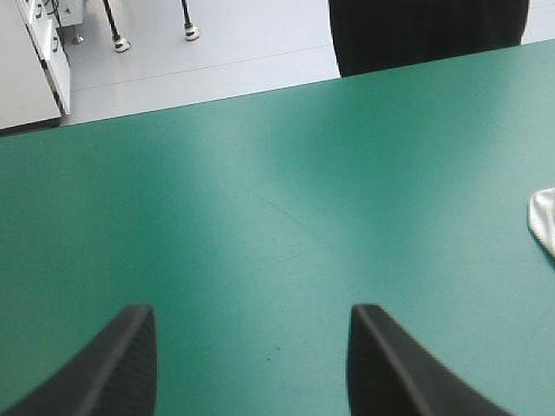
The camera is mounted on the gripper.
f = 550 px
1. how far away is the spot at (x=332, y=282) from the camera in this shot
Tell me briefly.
52.3 cm.
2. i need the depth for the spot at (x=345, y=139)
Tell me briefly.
Maybe 68.5 cm.
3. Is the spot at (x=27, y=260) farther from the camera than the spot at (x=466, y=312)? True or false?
True
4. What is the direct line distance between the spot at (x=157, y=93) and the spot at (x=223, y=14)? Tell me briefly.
Just about 78.0 cm.
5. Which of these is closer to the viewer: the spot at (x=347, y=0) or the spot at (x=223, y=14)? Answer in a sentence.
The spot at (x=347, y=0) sits closer.
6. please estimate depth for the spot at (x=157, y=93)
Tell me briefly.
About 242.4 cm from the camera.
